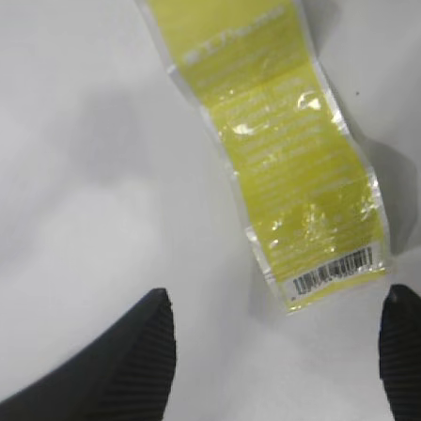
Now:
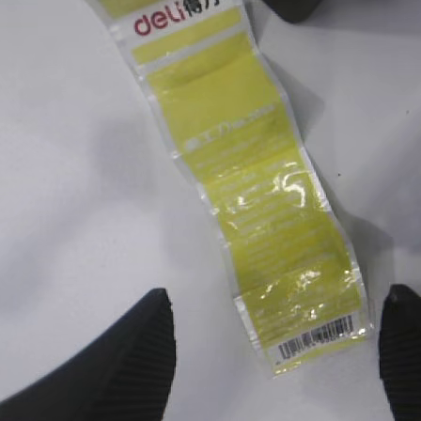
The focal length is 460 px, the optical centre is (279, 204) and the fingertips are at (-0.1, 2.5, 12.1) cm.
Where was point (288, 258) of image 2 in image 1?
[302, 185]
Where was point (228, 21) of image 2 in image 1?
out of view
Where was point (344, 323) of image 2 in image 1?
[363, 256]
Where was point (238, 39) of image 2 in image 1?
out of view
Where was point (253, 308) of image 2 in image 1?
[265, 240]
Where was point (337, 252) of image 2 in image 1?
[356, 177]
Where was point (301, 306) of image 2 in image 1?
[316, 237]
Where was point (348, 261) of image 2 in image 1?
[367, 187]
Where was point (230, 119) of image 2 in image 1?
[234, 26]
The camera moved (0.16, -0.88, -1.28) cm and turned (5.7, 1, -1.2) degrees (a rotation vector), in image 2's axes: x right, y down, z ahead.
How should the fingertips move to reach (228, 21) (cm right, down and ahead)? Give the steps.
Match in image 1: out of view, so can't triangulate
Estimated depth ≈ 14.0 cm
Right of the camera = (x - centre x) × depth / focal length = (228 - 279) × 14.0 / 460 = -1.6 cm
Down from the camera = (y - centre y) × depth / focal length = (21 - 204) × 14.0 / 460 = -5.6 cm
From the fingertips = (right, down, depth) - fingertips = (-1.6, -5.6, 14.0) - (-0.1, 2.5, 12.1) = (-1.5, -8.1, 1.9) cm
Between the fingers? no
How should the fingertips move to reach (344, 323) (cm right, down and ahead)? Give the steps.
Match in image 1: (363, 256)
Lens distortion: small
Corrected for the turn = (363, 256) rotated by (-5.7, -1, 1.2) degrees = (354, 304)
Parallax in y = 304 - 323 = -19 px
Pixels from centre = 304 - 204 = 100 px
Depth = (focal length × move down - pixels from centre × move ahead) / parallax = (460 × (-0.88) - 100 × (-1.28)) / (-19) = (-404.8 - (-128)) / (-19) = -276.8 / (-19) = 14.6 cm
Right of the camera = (x - centre x) × depth / focal length = (344 - 279) × 14.6 / 460 = 2.1 cm
Down from the camera = (y - centre y) × depth / focal length = (323 - 204) × 14.6 / 460 = 3.8 cm
From the fingertips = (right, down, depth) - fingertips = (2.1, 3.8, 14.6) - (-0.1, 2.5, 12.1) = (2.2, 1.3, 2.5) cm
Between the fingers? no
